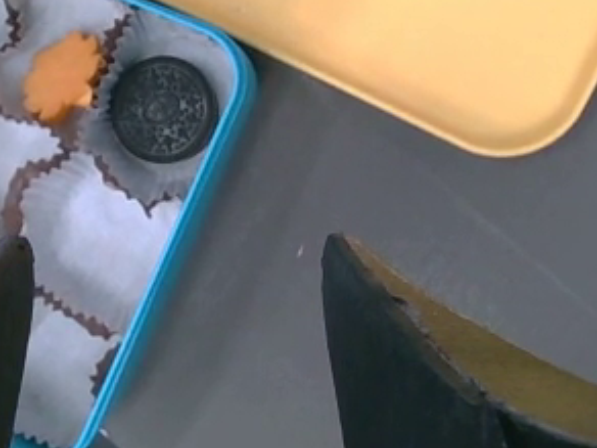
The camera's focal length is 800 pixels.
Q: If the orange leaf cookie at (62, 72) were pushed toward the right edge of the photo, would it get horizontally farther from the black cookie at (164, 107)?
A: No.
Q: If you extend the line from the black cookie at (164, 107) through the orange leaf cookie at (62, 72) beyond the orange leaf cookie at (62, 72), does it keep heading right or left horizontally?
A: Left.
